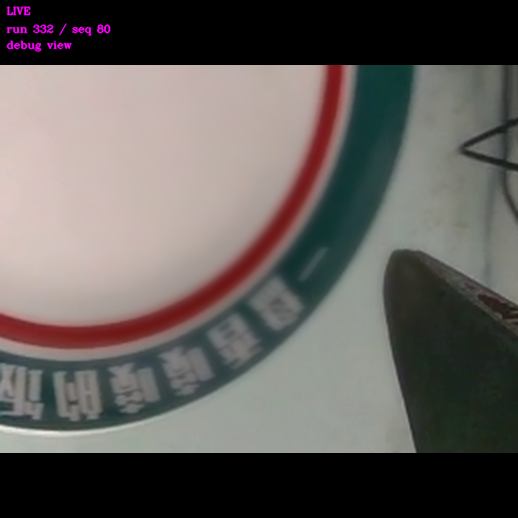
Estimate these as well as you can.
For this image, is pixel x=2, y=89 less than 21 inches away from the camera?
Yes.
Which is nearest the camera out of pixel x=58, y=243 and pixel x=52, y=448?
pixel x=58, y=243
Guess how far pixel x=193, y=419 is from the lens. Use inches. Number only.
12
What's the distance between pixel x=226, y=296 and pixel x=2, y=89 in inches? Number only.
4
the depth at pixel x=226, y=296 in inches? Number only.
11
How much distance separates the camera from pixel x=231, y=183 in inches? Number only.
11
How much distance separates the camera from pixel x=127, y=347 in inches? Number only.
10
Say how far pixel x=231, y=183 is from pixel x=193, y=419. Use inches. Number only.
4
